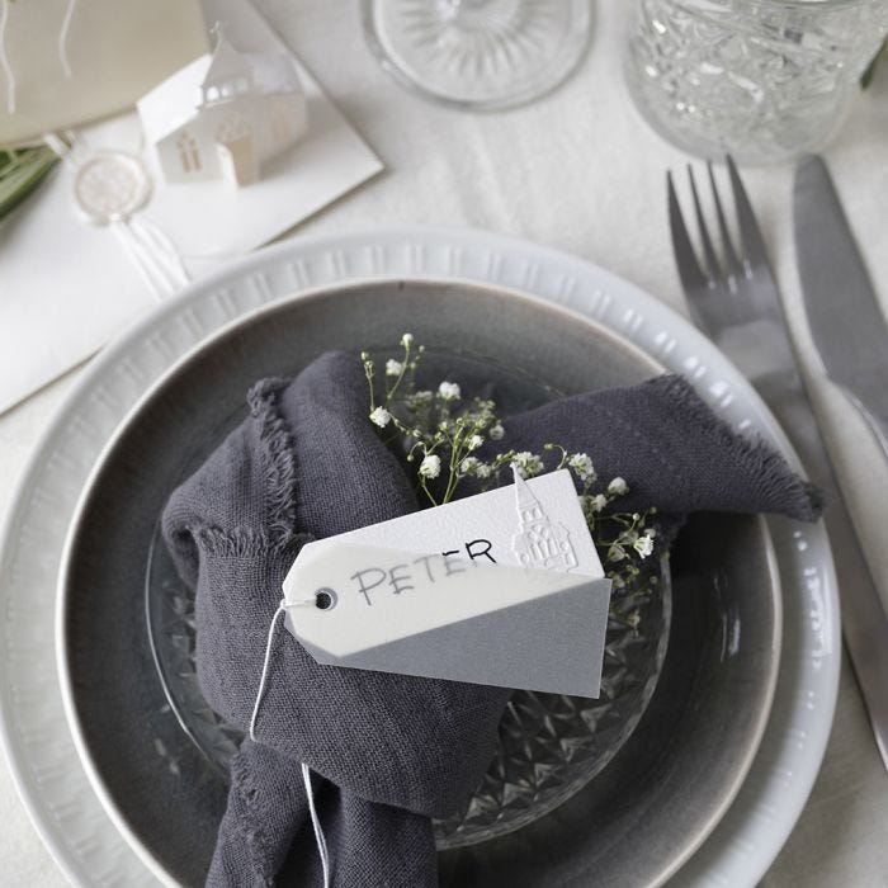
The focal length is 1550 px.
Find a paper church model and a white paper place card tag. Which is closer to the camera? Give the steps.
Paper church model: at (223, 114), depth ≈ 61.0 cm
White paper place card tag: at (462, 593), depth ≈ 45.2 cm
Compare the depths: 45.2 < 61.0
Answer: white paper place card tag
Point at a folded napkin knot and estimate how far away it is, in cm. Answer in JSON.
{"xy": [357, 709], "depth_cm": 46.1}
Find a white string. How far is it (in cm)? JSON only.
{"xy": [265, 669], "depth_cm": 46.2}
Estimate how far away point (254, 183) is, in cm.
64.6
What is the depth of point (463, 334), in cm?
57.2
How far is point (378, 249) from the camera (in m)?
0.594
